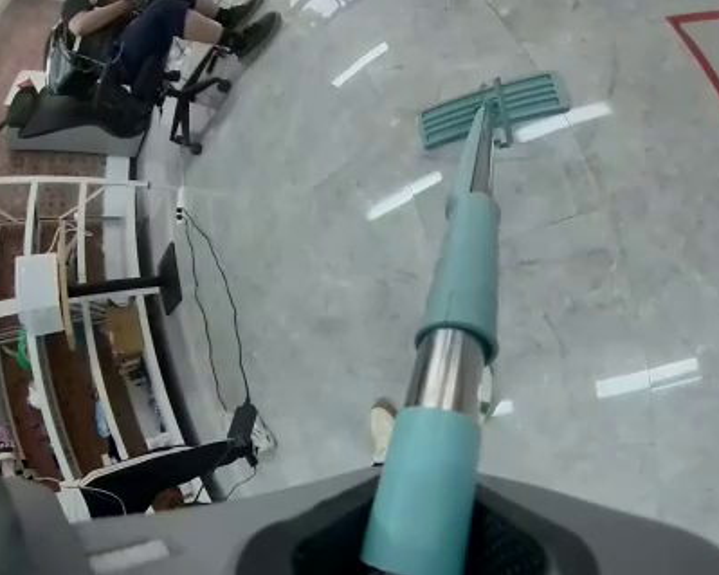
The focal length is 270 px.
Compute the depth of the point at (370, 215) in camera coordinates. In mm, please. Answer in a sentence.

Measured from the camera, the point at (370, 215) is 700 millimeters away.

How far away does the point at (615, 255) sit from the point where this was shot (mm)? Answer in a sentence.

The distance from the camera to the point at (615, 255) comes out to 359 millimeters.

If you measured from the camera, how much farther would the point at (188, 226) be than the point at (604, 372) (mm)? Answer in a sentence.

The depth gap between the point at (604, 372) and the farther point at (188, 226) is 1093 millimeters.

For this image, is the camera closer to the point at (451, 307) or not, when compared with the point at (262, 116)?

Yes.

